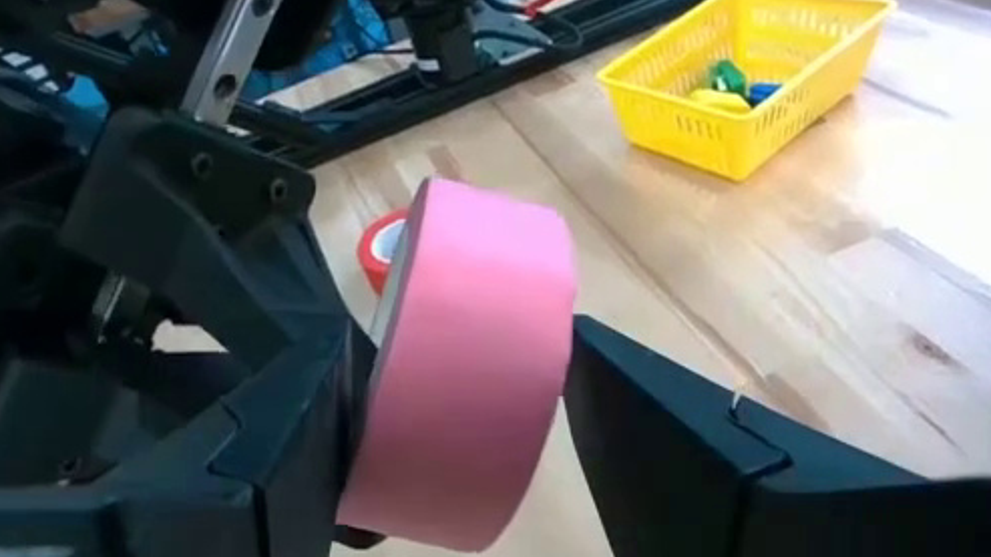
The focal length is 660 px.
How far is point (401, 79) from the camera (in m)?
0.591
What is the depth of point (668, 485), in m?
0.078
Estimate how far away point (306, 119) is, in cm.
55.6
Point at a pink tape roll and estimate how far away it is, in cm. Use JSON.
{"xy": [473, 330], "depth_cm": 9.1}
